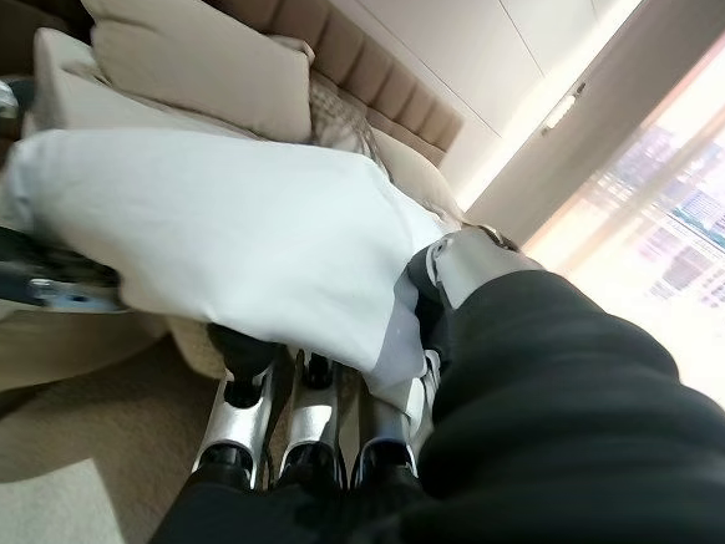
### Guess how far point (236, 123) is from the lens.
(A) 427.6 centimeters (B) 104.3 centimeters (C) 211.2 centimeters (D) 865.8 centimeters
(B)

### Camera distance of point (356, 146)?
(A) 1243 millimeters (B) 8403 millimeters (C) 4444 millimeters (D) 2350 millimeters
(A)

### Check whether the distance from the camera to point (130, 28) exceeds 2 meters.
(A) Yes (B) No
(B)

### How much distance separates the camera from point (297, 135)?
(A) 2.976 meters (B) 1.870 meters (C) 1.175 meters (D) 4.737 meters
(C)

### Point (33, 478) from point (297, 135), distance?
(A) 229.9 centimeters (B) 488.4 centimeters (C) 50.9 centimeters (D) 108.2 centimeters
(D)

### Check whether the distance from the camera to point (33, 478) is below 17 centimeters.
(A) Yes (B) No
(B)

